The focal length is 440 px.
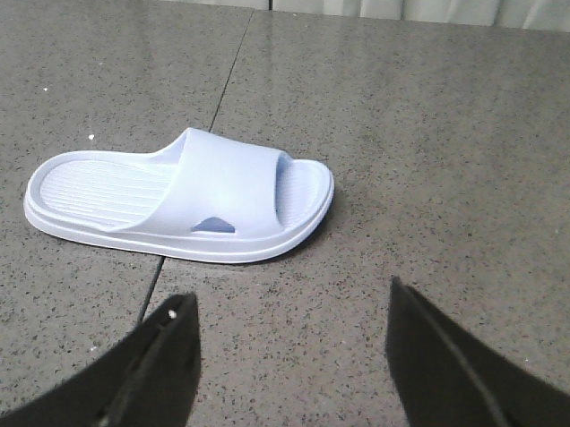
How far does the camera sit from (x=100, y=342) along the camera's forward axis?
28.5 centimetres

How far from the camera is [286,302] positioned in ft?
1.018

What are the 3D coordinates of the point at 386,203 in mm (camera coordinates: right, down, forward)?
(88, -9, 381)

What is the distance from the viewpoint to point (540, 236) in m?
0.361

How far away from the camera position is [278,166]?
35.4 centimetres

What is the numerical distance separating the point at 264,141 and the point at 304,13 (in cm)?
31.3

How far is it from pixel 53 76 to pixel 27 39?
10.8 centimetres

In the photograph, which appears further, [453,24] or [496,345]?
[453,24]

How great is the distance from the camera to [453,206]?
38.2 cm

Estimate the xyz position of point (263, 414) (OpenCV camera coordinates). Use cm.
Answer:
(-1.3, 11.5, 25.9)

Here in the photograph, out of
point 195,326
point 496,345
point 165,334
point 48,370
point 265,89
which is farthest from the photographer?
point 265,89

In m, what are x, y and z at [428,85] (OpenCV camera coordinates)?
(0.169, -0.151, 0.520)

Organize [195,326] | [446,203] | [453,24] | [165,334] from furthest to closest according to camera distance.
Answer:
[453,24] > [446,203] > [195,326] > [165,334]

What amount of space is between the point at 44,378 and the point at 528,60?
2.047ft

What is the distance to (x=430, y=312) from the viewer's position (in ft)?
0.316

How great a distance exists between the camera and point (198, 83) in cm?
50.5

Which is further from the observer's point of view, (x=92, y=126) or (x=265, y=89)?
(x=265, y=89)

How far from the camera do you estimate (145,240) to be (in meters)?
0.323

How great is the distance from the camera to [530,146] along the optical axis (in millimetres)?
445

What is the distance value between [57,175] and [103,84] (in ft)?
0.612

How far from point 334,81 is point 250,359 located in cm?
35.3

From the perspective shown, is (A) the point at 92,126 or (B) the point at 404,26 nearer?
(A) the point at 92,126

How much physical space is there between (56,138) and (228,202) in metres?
0.220
